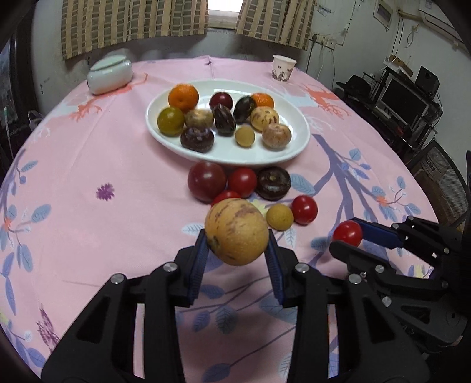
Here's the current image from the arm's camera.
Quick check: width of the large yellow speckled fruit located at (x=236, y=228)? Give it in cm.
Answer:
3.6 centimeters
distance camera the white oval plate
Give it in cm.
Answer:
23.2 centimeters
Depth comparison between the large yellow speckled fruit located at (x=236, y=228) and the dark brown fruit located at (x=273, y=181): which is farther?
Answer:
The dark brown fruit
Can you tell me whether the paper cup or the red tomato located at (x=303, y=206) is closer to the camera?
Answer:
The red tomato
